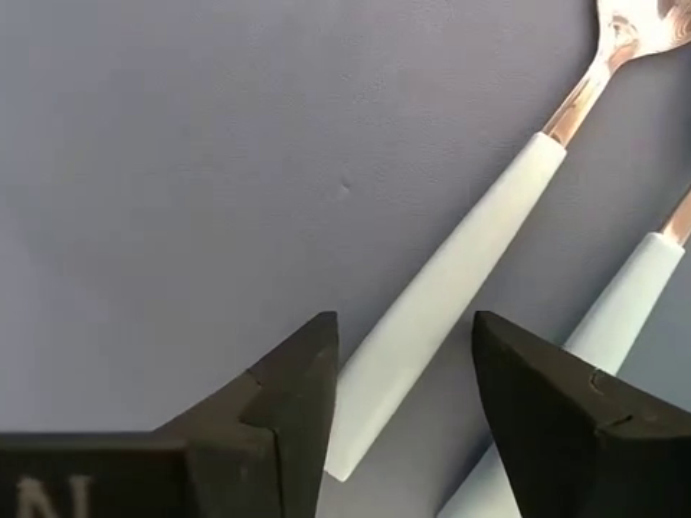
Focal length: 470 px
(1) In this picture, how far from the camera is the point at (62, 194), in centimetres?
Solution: 11.2 centimetres
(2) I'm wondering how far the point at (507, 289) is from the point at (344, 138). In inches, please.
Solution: 2.0 inches
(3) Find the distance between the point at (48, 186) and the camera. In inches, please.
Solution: 4.4 inches
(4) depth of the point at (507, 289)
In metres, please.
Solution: 0.107 metres
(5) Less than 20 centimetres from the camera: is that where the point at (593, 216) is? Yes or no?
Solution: Yes
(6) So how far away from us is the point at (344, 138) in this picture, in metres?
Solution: 0.106 metres
